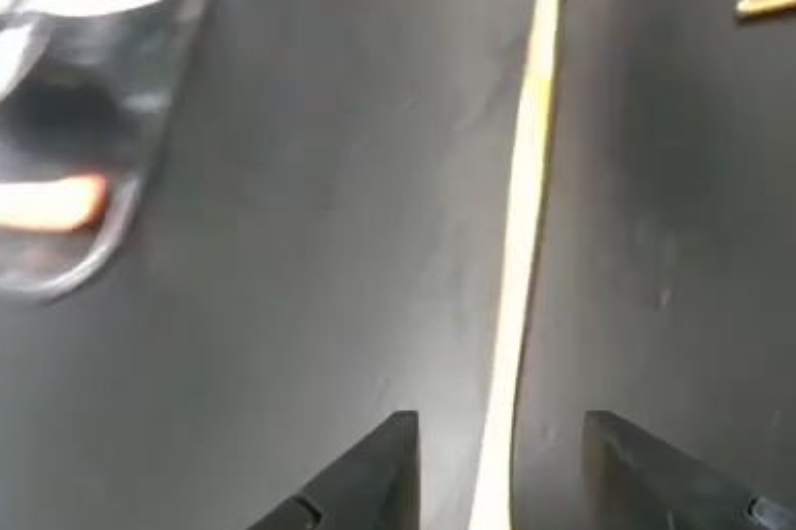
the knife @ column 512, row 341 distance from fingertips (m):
0.06
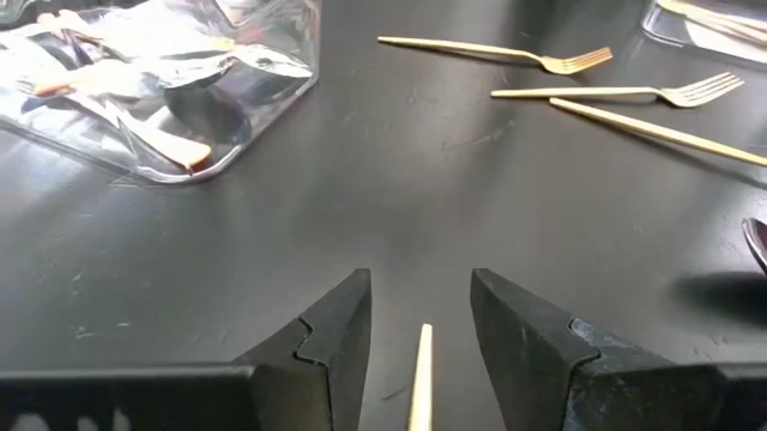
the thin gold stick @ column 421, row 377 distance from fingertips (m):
0.05
